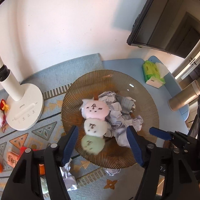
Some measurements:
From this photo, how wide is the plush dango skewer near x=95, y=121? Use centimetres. 4.9 cm
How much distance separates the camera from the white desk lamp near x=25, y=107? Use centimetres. 21.3 cm
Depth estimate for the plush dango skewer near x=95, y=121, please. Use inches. 7.4 in
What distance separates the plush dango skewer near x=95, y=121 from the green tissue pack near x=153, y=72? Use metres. 0.369 m
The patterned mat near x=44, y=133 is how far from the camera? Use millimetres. 216 mm
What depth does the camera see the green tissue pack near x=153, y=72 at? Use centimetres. 38.1 cm
